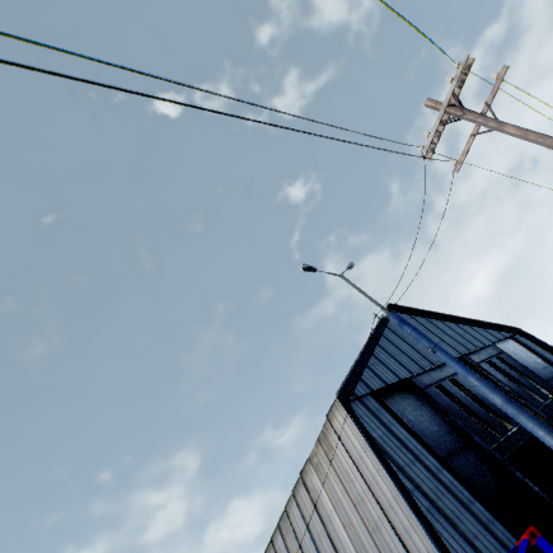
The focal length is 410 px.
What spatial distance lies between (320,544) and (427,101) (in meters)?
20.2

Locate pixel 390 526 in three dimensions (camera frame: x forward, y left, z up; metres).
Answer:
(15.24, -4.57, -9.85)

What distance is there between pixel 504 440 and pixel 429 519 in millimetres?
7830

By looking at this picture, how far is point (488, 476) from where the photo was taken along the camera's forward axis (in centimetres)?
1807

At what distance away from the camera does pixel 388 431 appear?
18.3 m

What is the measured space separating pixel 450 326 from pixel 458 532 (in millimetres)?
18397

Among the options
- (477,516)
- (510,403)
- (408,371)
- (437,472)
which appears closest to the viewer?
(510,403)

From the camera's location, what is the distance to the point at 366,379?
21507 millimetres

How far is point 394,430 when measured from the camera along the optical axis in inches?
730

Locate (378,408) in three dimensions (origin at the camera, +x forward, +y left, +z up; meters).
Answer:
(19.61, -5.19, -6.63)

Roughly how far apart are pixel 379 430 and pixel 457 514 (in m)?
4.51

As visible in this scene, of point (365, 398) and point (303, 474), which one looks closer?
point (365, 398)

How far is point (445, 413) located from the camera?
67.4 ft

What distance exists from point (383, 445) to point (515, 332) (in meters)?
22.6

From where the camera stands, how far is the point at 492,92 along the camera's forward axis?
8561mm

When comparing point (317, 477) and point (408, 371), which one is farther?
point (408, 371)

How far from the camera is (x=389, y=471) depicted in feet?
53.5

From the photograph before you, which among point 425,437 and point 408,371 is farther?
point 408,371

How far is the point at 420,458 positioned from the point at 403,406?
3.92m

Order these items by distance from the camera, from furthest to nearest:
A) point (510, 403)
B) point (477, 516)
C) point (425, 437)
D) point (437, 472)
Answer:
point (425, 437) > point (437, 472) > point (477, 516) > point (510, 403)

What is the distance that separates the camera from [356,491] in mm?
17397

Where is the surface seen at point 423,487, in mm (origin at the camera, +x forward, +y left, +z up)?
(15955, -6174, -8750)

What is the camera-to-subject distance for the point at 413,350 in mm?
25644
